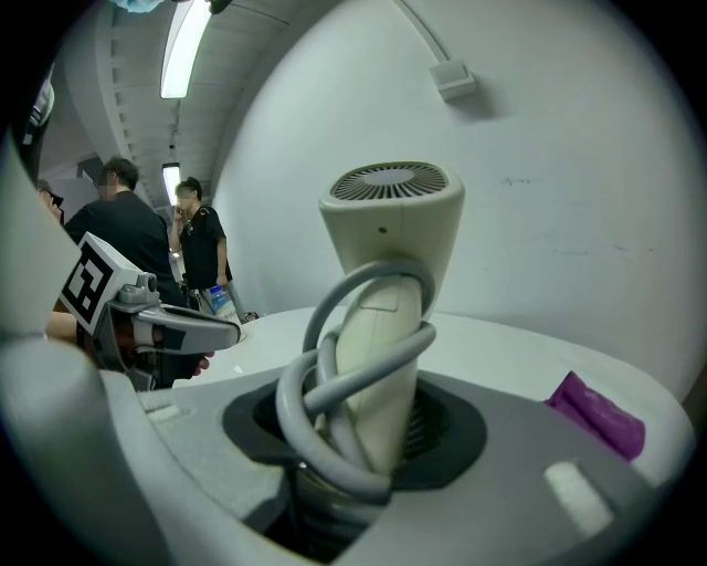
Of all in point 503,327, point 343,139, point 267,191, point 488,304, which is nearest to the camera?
point 503,327

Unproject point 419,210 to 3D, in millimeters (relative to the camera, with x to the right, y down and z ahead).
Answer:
(27, -30, 65)

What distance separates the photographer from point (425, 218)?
6.7 centimetres

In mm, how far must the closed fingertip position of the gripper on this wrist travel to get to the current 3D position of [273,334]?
528

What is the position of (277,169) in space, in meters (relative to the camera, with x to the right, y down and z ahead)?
(-0.414, -0.604, 0.760)

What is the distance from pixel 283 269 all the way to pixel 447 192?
1072 millimetres

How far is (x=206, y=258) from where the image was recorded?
44.52 inches

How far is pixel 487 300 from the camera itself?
14.14 inches

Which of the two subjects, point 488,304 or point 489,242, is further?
point 488,304

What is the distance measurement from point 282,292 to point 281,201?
61.4 cm

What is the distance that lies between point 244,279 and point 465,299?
215.7 centimetres

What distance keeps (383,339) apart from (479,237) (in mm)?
414

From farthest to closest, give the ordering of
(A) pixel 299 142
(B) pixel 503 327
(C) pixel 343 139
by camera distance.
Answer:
(A) pixel 299 142
(C) pixel 343 139
(B) pixel 503 327

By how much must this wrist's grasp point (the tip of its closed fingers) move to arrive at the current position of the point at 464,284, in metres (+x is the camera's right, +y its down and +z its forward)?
(0.295, -0.043, 0.283)

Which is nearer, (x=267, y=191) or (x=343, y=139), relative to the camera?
(x=343, y=139)

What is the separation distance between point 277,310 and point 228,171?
1.61m

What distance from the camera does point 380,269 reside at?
78 millimetres

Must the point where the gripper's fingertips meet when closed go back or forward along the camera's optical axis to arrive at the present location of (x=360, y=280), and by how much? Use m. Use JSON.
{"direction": "back", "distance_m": 0.027}

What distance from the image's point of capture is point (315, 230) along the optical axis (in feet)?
2.31

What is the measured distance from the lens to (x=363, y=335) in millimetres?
67

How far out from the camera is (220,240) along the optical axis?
115.9cm

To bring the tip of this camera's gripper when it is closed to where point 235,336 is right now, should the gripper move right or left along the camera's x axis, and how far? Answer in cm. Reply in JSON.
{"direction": "left", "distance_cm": 12.4}

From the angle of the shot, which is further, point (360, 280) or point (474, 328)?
point (474, 328)

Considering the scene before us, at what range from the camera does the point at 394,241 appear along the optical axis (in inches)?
2.96

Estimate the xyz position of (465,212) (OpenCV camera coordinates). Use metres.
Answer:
(0.266, -0.163, 0.339)

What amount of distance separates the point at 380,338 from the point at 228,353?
604 mm

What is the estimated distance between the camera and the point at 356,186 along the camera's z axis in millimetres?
87
